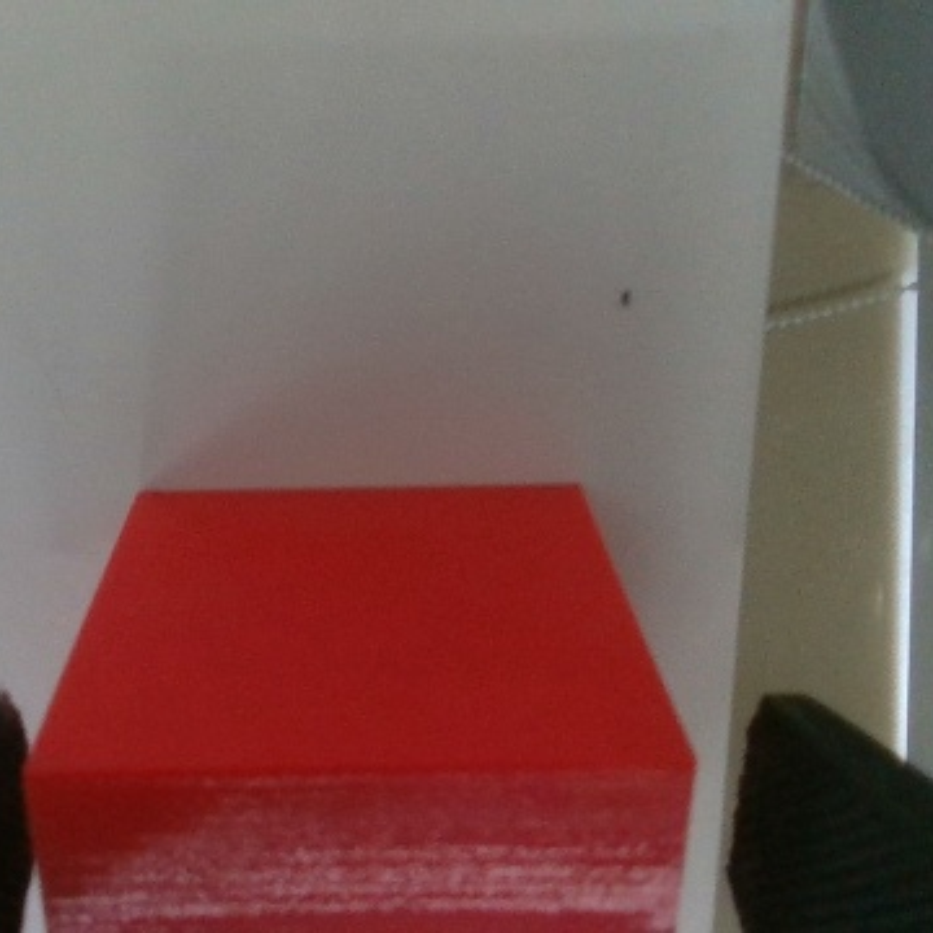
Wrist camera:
Up or down in image to aim the jaws at the red cube:
up
depth to the red cube:
0.089 metres
